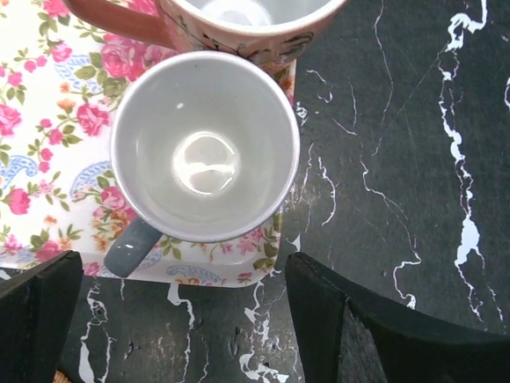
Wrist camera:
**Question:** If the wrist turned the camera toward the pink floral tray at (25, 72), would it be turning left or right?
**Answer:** Left.

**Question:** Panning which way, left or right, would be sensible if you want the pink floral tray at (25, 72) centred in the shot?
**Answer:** Left.

